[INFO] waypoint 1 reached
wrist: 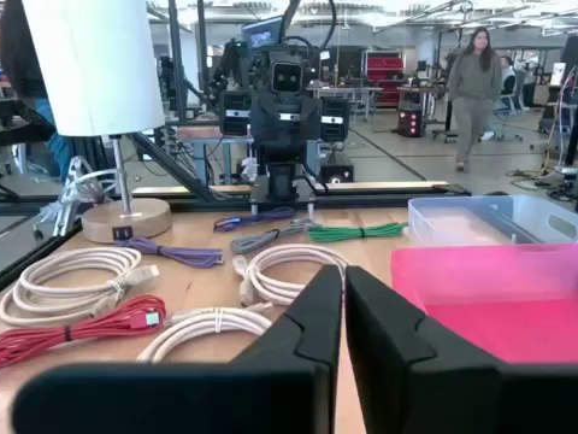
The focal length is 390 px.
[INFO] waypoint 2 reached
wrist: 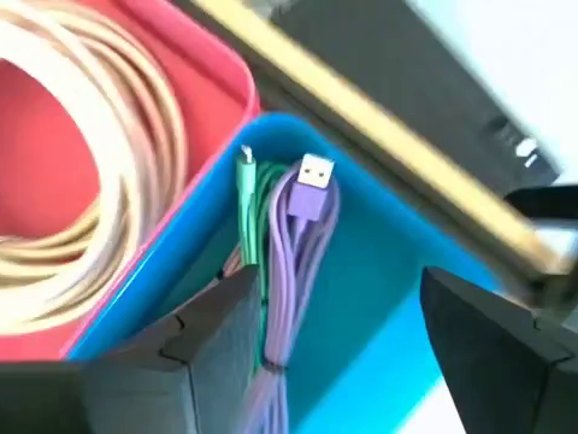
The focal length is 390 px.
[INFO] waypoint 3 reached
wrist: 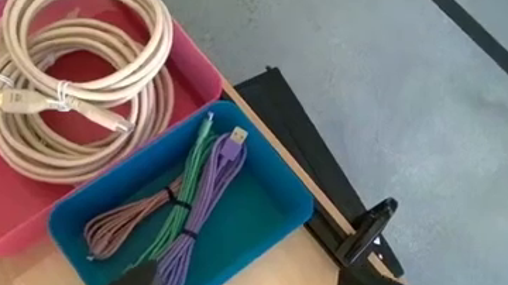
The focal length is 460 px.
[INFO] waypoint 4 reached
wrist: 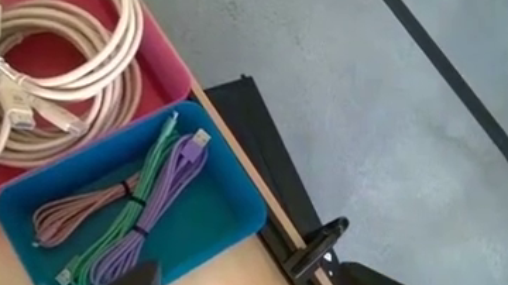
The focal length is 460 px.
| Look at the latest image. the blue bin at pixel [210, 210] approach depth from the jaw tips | 12.1 inches |
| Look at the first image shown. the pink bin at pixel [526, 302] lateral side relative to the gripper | right |
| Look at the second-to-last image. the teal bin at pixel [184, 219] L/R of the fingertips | left |
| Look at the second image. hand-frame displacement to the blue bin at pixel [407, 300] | right by 1.8 inches / down by 2.6 inches / forward by 3.7 inches |
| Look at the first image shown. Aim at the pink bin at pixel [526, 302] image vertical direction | down |
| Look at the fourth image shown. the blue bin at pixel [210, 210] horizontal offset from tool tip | left by 0.5 inches |
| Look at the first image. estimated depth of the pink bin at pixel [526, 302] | 17.7 inches |
